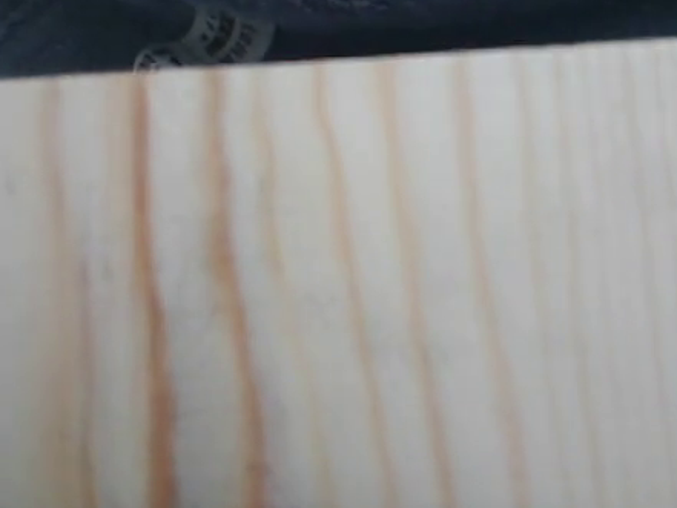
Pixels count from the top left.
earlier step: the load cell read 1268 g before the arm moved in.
Question: Of the spot at (321, 43) and the spot at (165, 89), which lies nearer to the camera?
Answer: the spot at (165, 89)

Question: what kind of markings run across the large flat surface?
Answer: wavy orange-brown grain lines

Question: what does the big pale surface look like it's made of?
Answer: it looks like it's made of light-coloured wood.

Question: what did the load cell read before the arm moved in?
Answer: 1268 g

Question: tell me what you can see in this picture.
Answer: a close, slightly blurry view of a pale wooden board with brownish grain, with something dark behind it that has some pale lettering or a label on it.

Question: Need depth of the spot at (467, 475) from the camera.
Answer: roughly 5.6 centimetres

